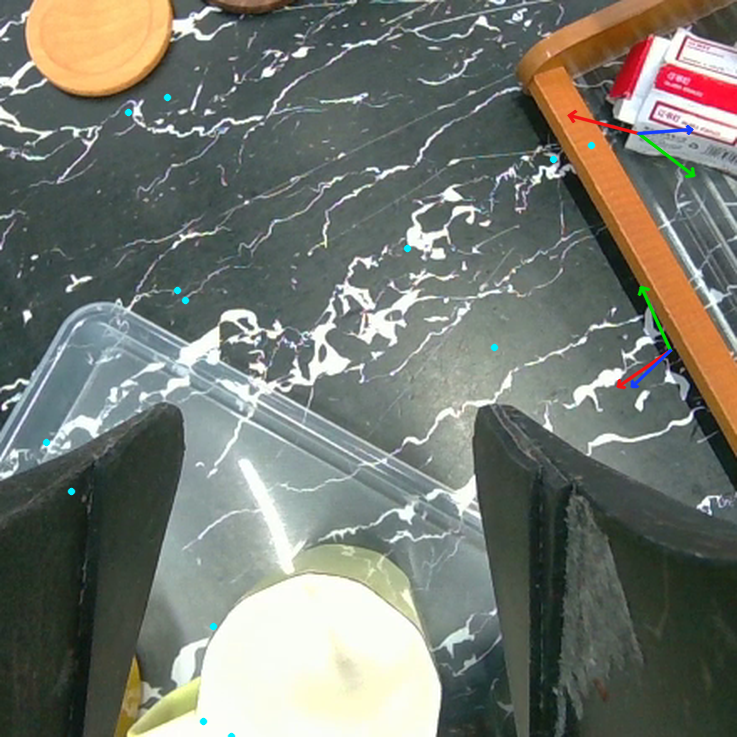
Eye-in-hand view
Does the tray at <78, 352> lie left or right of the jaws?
left
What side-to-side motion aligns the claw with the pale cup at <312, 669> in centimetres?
0.9 centimetres to the left
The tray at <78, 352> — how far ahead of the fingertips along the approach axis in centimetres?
14.0 centimetres
